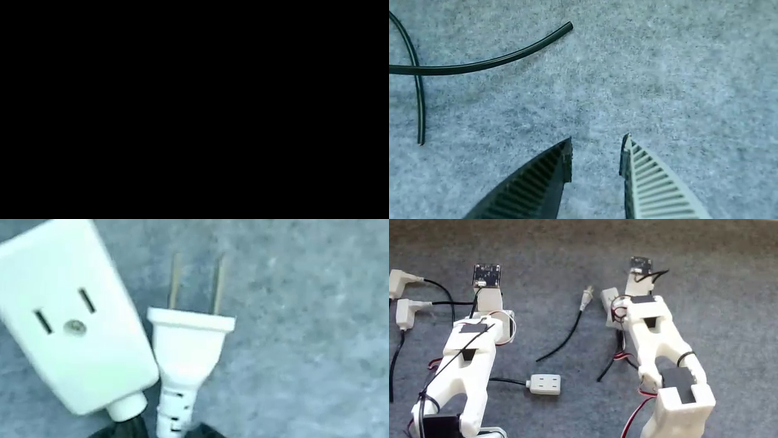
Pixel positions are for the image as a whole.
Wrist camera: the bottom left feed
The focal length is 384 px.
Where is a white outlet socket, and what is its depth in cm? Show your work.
Position in the image: (64, 311)
Opposite edges: (18, 343), (126, 290)
Span in pixels = sqrt((126 - 18)**2 + (343 - 290)**2) = 120 px
True span ~ 3.2 cm
Depth = focal length * true span / span in pixels = 384 * 3.2 / 120 = 10.2 cm
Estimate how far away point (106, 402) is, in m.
0.11
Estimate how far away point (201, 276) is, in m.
0.12
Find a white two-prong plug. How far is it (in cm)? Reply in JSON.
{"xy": [189, 346], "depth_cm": 10.5}
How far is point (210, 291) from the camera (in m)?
0.12
